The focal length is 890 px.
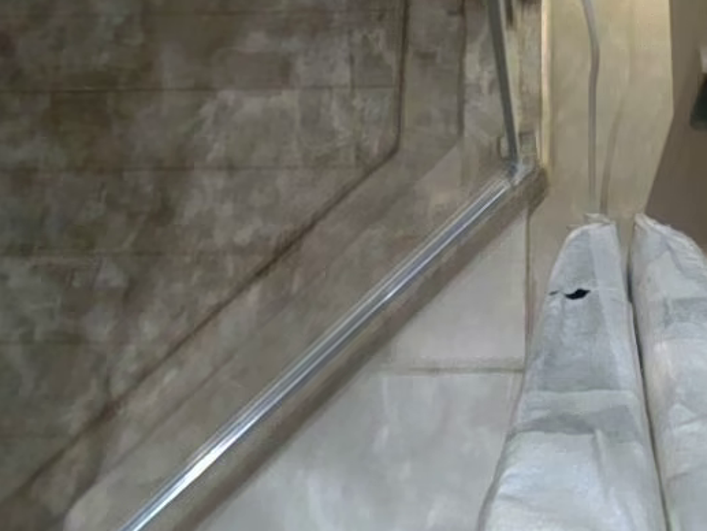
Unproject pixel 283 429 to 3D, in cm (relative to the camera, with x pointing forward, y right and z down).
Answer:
(76.8, -5.6, 13.8)

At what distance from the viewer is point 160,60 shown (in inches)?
35.42

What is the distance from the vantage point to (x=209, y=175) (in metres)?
0.851

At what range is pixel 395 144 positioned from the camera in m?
0.832

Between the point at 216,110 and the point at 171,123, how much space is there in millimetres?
43

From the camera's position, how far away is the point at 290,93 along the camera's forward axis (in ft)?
2.839

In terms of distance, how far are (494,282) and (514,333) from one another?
50 mm

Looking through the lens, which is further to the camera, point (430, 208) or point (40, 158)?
point (40, 158)

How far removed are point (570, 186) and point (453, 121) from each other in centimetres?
12.5

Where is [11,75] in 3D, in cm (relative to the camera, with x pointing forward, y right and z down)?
(92.4, -31.2, -17.7)

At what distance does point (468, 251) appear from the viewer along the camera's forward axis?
0.782 metres

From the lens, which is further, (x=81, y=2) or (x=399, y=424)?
(x=81, y=2)

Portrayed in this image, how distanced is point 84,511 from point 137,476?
49mm

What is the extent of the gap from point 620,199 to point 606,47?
0.156 m

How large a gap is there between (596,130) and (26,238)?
522 millimetres

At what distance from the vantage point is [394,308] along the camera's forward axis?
0.767 metres

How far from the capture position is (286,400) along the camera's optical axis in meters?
0.753

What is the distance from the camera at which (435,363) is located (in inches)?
30.49

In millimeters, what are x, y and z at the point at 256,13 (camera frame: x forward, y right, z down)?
(899, -89, -242)

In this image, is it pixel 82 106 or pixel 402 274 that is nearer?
pixel 402 274

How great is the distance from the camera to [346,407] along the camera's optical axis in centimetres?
77.8
